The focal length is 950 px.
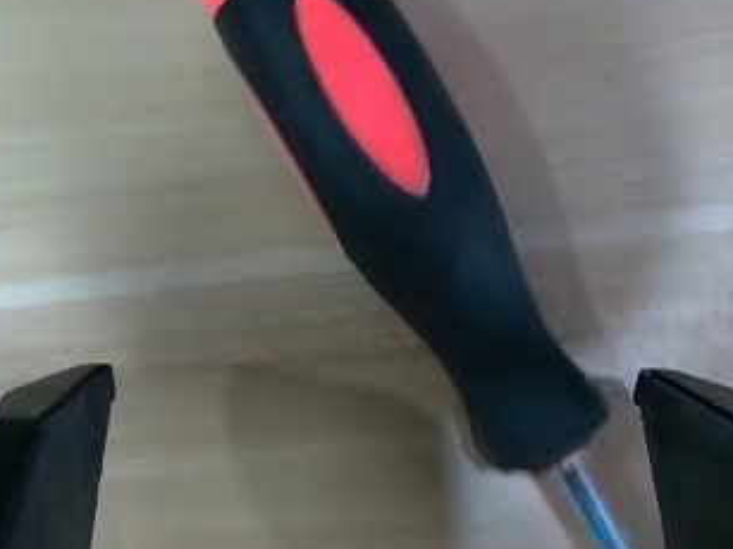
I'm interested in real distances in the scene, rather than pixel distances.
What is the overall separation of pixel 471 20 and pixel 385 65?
2.5 cm

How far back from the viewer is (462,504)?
13.7cm

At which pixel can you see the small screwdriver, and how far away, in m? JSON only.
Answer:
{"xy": [404, 182], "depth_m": 0.126}

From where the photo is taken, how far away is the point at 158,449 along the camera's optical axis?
14.0 centimetres

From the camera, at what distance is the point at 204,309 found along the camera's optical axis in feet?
0.47

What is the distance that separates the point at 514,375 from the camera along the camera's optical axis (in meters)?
0.13

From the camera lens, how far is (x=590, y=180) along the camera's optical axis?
143mm

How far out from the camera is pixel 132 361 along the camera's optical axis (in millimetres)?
142

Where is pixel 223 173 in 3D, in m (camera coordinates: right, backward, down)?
(-0.022, -0.145, -0.015)

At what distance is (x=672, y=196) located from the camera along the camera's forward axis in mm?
142

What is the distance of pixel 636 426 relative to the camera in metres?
0.14

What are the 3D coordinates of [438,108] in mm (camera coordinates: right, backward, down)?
(9, -129, -22)

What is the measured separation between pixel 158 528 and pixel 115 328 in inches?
1.22

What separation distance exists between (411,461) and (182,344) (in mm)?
39

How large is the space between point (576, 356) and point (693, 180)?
31mm
